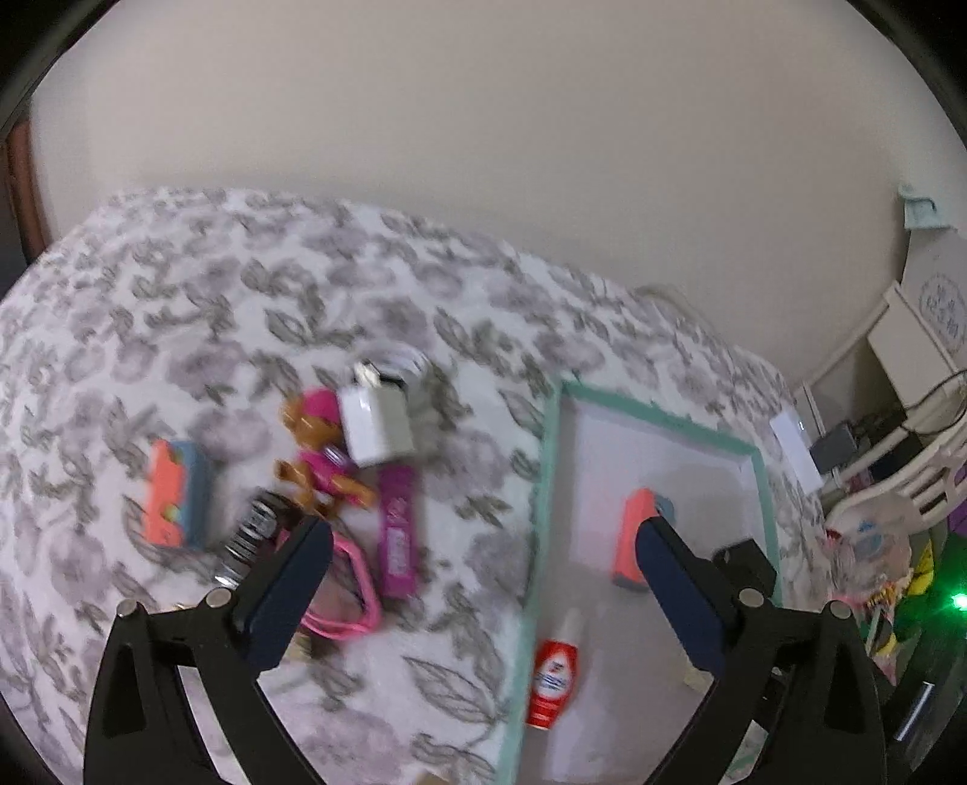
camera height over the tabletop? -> It's 22.0 cm up.
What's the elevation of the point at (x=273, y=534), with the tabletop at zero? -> Its height is 2.5 cm.
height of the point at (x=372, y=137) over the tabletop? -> It's 8.4 cm up.
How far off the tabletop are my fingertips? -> The tips are 9.6 cm up.
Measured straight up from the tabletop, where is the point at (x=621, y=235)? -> It's 5.2 cm up.
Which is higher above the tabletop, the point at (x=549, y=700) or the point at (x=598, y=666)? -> It's the point at (x=549, y=700).
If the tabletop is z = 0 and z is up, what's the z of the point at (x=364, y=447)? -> Its height is 3.3 cm.
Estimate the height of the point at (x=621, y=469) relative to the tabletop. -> Its height is 0.0 cm.
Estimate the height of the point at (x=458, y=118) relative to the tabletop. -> It's 13.0 cm up.
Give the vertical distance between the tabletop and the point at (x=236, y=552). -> It's 2.6 cm up.
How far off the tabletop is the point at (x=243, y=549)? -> It's 2.6 cm up.
